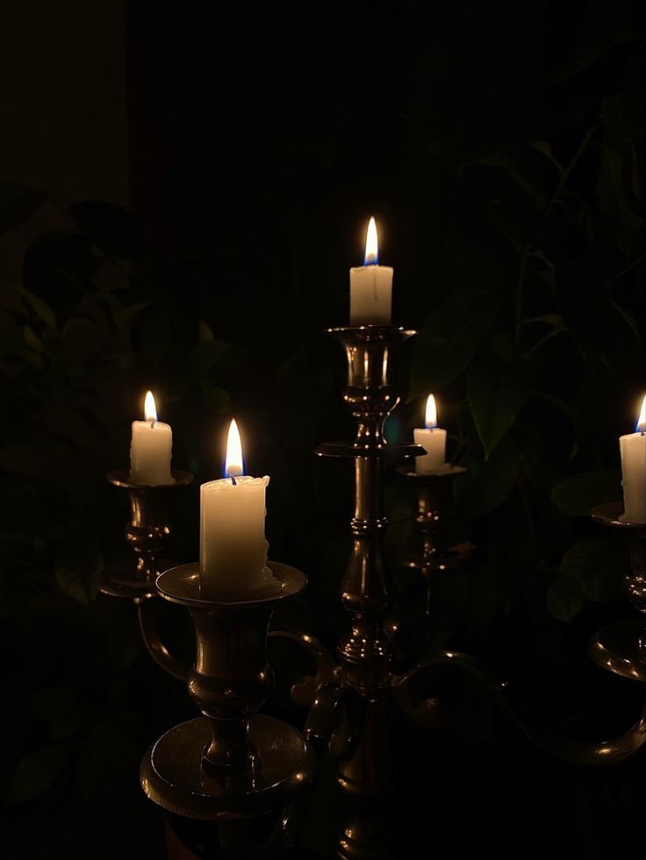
Question: Which lies at the greater depth: the round metal base at (227, 792) or the spot at (372, 631)?
Answer: spot at (372, 631)

Question: How far is the tall white candle at (233, 529) from where the picture was taken, in m? Roughly is fine.
Answer: 0.37

Question: I need to know: is the spot at (638, 463) over 1 m from the camera? Answer yes or no.
Answer: No.

Question: What's the depth to the spot at (247, 549), in m? Roughly is fine.
Answer: 0.37

Question: Under 0.2 m from the camera, the spot at (207, 685)? Answer yes or no.
Answer: No.

Question: Judging from the image, how far is the tall white candle at (233, 529) from the spot at (638, 463), in m? Roughly is fine.
Answer: 0.16

